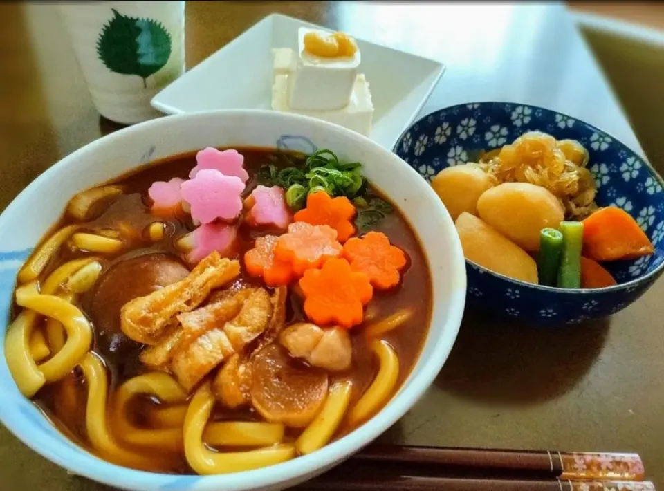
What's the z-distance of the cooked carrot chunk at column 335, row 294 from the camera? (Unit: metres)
Close to 0.381 metres.

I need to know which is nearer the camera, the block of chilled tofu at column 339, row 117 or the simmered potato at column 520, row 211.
The simmered potato is closer to the camera.

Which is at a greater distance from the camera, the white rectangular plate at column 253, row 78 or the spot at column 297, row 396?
I'd go with the white rectangular plate at column 253, row 78.

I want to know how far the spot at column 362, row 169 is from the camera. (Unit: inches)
Depth: 17.1 inches.

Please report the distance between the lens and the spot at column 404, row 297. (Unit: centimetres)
39.5 centimetres, roughly.

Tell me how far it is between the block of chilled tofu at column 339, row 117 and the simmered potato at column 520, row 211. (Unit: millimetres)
approx 122 millimetres

